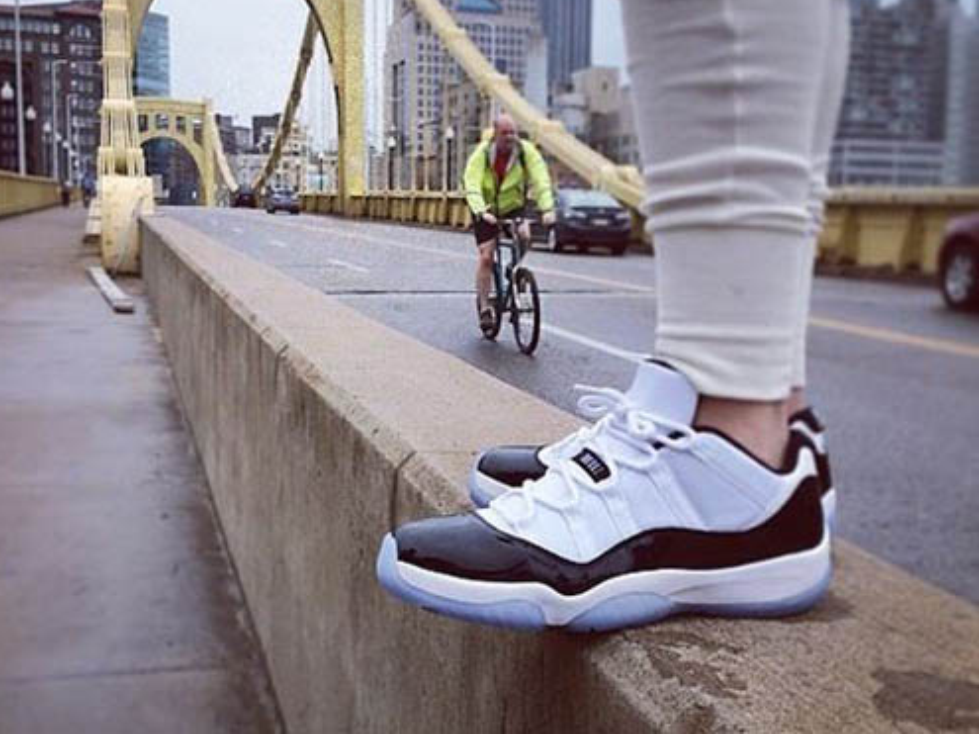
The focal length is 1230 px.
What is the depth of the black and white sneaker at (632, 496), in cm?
90.7
